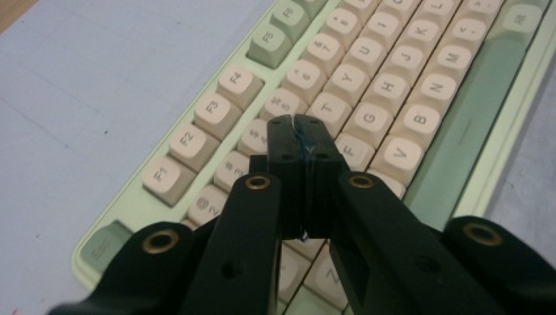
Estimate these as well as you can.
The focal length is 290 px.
Would you mind estimating how wide the key at pixel (167,176) is? Answer: roughly 20 mm
The key at pixel (167,176) to the keyboard at pixel (416,74), how far? Answer: roughly 125 mm
